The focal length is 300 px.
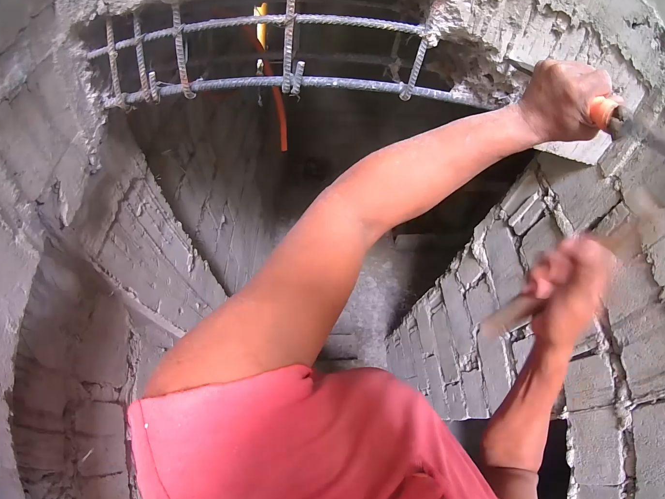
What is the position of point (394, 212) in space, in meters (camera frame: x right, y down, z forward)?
(0.062, -0.037, 0.292)

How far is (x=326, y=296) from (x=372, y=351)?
2595 mm

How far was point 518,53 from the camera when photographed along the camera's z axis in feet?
0.95

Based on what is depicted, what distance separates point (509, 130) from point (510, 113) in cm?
2.7

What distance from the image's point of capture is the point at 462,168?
0.920 ft

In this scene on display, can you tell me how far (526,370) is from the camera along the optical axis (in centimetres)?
27.5

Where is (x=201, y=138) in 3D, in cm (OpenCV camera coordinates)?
(-51.5, -41.8, 100.5)

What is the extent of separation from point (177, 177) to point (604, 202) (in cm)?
120.3

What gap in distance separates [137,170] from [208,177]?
0.59 meters

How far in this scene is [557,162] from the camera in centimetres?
60.3

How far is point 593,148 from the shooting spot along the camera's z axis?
41.9cm

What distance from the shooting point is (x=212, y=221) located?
1207mm

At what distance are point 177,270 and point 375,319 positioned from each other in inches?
88.35

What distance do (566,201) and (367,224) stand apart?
64.8cm

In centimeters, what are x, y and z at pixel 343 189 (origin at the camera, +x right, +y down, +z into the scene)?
(1.1, -5.9, 28.7)

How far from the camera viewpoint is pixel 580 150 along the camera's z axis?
432 millimetres

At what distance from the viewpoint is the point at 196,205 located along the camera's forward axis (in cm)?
102.9

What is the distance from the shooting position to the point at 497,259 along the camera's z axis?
943 mm
